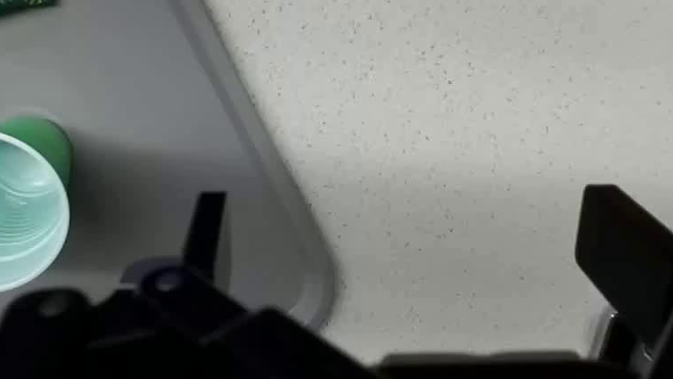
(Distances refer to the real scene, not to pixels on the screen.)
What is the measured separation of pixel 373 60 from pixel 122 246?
23.0 centimetres

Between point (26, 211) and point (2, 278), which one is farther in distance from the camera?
point (26, 211)

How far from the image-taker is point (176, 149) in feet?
1.521

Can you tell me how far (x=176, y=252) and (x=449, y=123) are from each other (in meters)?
0.230

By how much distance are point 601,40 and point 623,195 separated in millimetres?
403

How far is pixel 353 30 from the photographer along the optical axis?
46.9cm

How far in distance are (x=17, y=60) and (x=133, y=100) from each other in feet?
0.268

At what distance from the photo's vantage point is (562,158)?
0.540 metres

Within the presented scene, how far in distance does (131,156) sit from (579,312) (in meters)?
0.399

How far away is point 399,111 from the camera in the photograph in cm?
49.7

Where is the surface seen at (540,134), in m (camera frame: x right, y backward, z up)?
(0.159, -0.529, 0.044)

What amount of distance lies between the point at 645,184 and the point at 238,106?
1.131 ft

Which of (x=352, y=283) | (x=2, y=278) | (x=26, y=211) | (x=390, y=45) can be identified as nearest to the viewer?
(x=2, y=278)

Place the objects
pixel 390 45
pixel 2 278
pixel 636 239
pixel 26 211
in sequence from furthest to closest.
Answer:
1. pixel 390 45
2. pixel 26 211
3. pixel 2 278
4. pixel 636 239

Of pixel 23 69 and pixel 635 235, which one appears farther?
pixel 23 69

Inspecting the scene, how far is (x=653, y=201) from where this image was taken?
57.4cm

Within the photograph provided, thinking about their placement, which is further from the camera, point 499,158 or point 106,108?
point 499,158

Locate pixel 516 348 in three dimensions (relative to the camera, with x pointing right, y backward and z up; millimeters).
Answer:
(153, -587, -135)

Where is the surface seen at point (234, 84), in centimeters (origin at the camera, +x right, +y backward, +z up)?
(-7.3, -45.8, 7.5)

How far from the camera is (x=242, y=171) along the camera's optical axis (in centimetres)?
48.0

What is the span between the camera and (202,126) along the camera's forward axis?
46.3 cm

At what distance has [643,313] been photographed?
14.2cm

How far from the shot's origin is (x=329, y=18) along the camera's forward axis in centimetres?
46.2
